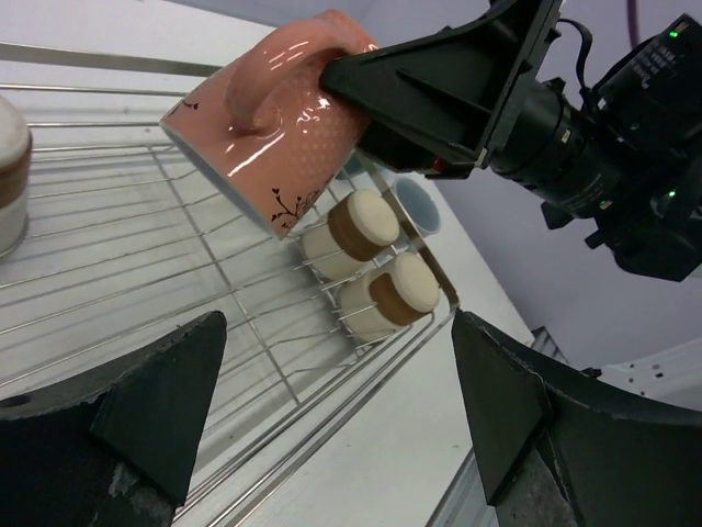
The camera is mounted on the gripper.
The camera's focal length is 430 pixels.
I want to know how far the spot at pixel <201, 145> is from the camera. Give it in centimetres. Approximately 18.2 centimetres
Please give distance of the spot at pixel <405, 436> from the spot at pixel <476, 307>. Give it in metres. Approximately 0.311 metres
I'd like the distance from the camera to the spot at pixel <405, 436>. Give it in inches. Approximately 18.6 inches
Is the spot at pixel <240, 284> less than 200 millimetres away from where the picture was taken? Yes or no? No
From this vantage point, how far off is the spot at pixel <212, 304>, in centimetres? Approximately 39.0 centimetres
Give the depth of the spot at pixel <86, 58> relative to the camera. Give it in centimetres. Approximately 29.3 centimetres
